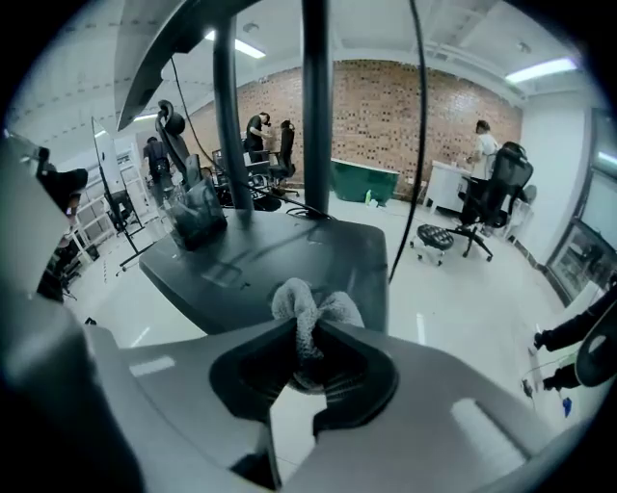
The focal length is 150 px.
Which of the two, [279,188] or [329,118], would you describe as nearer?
[329,118]

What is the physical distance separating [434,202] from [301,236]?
2713mm

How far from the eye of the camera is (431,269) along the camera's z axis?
3.212 ft

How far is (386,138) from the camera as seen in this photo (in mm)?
1943

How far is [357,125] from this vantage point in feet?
6.52

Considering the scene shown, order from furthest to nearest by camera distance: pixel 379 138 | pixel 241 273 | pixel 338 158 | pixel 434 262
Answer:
pixel 338 158 → pixel 379 138 → pixel 434 262 → pixel 241 273

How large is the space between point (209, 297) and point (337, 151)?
115.56 inches

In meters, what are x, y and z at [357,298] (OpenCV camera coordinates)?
(0.046, 0.050, 0.133)

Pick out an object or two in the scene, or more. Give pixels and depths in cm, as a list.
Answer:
- fluffy grey cloth [310,314]: 9.5 cm

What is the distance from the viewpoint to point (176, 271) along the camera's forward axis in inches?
6.85

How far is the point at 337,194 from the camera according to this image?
2369 millimetres

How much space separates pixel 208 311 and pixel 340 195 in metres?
2.48

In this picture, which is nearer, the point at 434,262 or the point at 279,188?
the point at 434,262

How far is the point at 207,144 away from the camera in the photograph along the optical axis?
2964 mm

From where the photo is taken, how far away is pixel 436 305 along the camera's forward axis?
2.381 feet

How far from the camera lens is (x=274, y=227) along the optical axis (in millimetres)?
247

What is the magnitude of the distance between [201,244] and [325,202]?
23.9 cm

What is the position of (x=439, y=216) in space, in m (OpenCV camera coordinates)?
(2.101, -0.516, 1.882)
